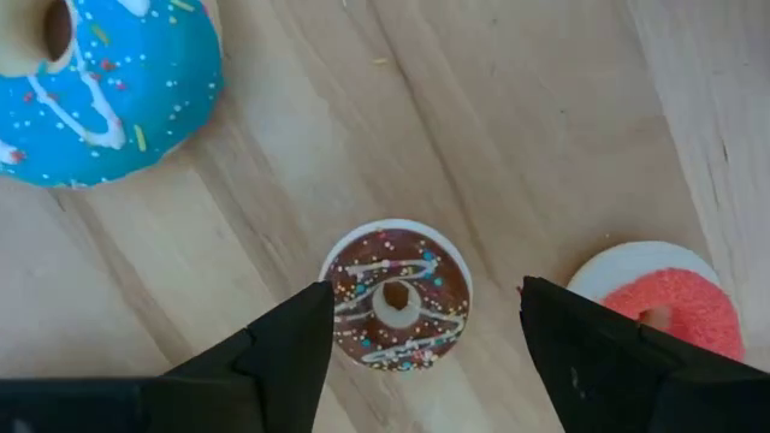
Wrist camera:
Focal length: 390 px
Which horizontal direction in the camera image points from the small brown donut @ x=397, y=295 toward the small red donut @ x=668, y=302: left or right? Format: JSON
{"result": "right"}
Would a hand coming straight in from the left edge of the frame pass the small red donut @ x=668, y=302's horizontal position before reaching the small brown donut @ x=397, y=295's? Format: JSON
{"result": "no"}
